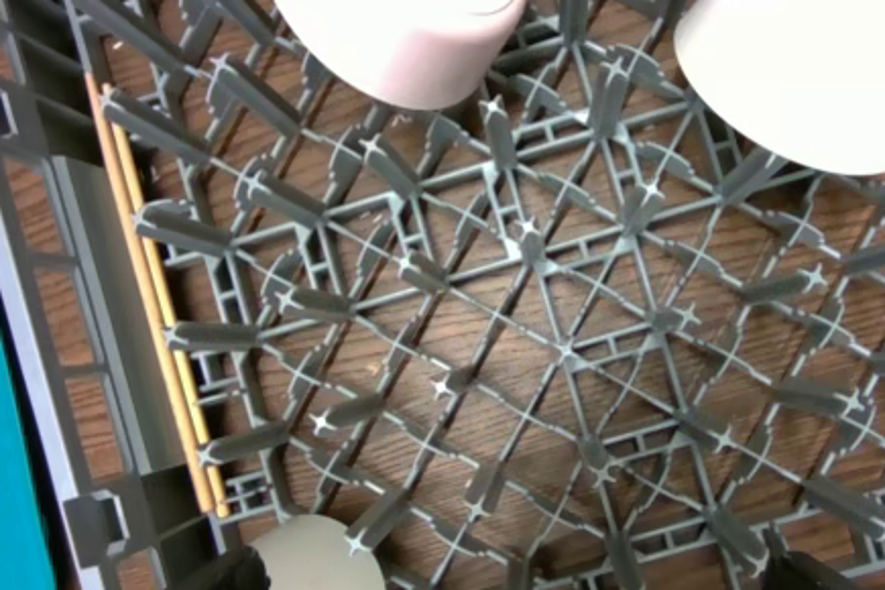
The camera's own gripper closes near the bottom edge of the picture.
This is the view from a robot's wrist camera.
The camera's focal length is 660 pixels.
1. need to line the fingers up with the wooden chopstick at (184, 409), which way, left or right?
left
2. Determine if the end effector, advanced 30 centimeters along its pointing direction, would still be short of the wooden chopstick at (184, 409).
no
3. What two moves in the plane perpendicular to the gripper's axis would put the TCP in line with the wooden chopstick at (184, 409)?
17.4 centimeters left and 10.3 centimeters down
